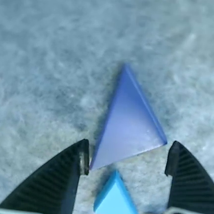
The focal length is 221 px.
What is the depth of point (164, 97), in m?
0.114
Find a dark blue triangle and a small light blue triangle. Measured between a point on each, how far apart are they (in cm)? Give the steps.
Dark blue triangle: pixel (131, 122), depth ≈ 11.5 cm
Small light blue triangle: pixel (114, 200), depth ≈ 13.7 cm
Difference in the image plane ≈ 5.1 cm
Depth difference = 13.7 − 11.5 = 2.2 cm
Total distance = √(difference in the image plane² + depth difference²) = √(5.1² + 2.2²) = 5.6 cm
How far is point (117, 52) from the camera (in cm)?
10.4
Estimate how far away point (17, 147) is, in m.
0.133
